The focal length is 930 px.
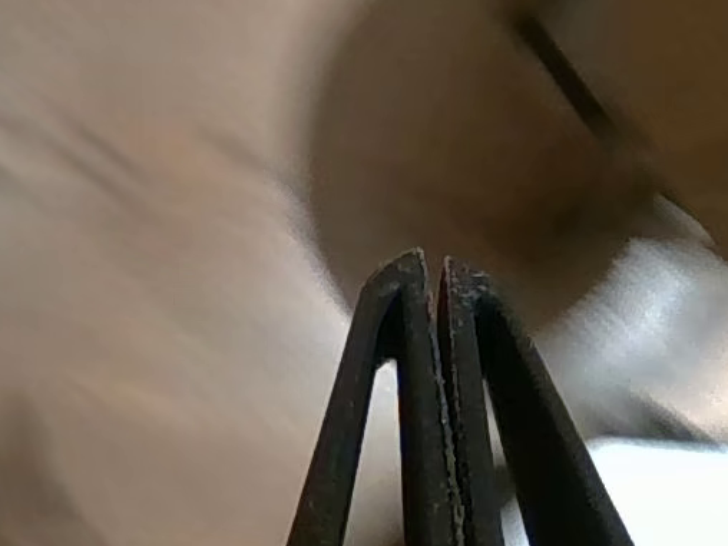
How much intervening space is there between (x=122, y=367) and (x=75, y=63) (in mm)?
311

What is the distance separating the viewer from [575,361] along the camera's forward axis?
93.2cm

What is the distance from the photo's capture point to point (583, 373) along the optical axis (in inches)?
36.59

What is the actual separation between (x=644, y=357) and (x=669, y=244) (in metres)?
0.12

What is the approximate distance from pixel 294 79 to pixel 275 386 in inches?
12.36

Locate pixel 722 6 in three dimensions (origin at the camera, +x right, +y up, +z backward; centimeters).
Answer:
(13.6, 10.1, -36.0)

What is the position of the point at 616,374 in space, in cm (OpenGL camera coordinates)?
(25.3, -10.1, -93.1)

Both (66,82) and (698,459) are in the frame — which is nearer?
(698,459)

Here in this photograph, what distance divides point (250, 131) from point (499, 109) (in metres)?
0.26

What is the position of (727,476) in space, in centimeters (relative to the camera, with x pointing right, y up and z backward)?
(25.0, -14.0, -63.8)

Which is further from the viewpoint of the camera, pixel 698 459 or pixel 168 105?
pixel 168 105

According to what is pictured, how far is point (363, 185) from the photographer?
0.95m

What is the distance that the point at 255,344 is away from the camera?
36.31 inches

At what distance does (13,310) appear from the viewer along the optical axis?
3.017 ft

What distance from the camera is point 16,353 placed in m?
0.91

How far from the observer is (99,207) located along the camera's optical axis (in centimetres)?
93.8

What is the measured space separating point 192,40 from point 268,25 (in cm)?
7.9

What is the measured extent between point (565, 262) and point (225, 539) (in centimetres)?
43.3

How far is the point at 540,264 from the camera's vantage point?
0.94m

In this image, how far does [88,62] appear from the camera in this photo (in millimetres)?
954
